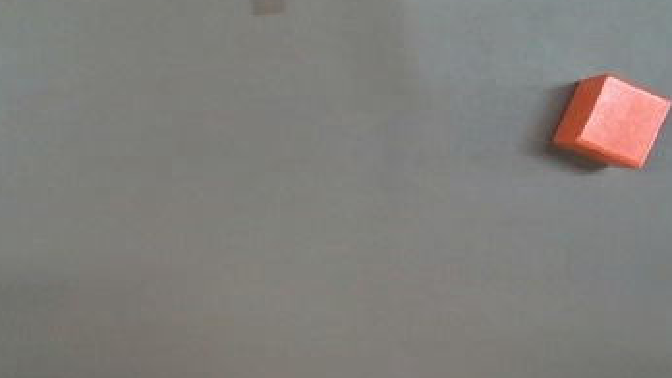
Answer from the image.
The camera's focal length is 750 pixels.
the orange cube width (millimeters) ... 59
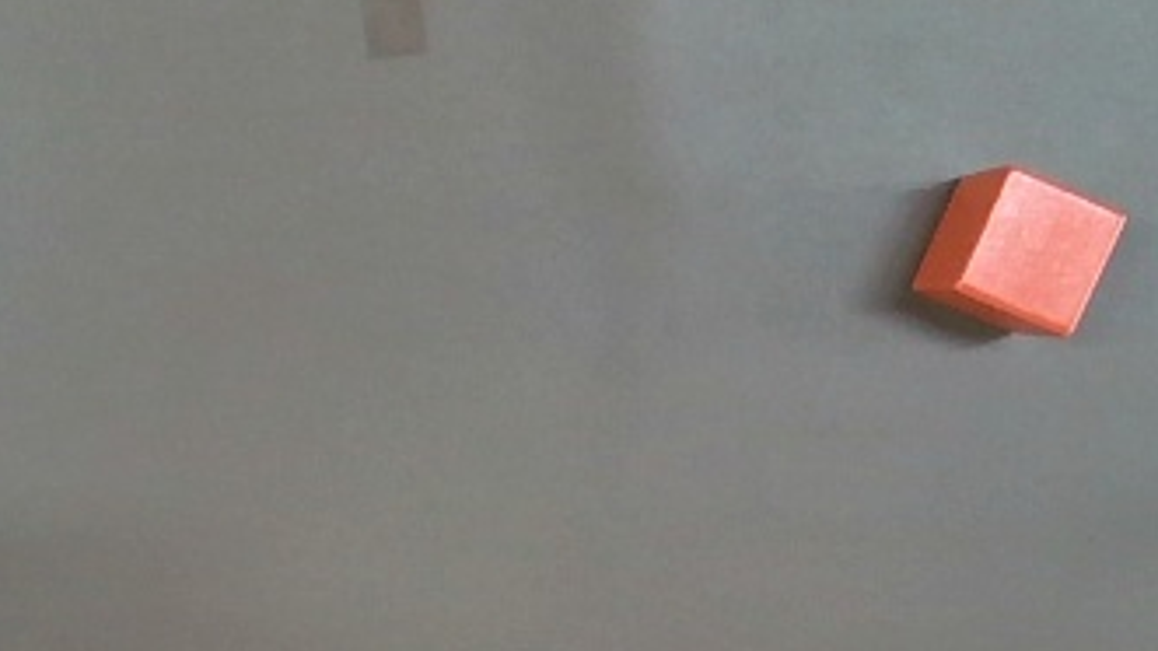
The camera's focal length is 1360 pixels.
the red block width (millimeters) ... 61
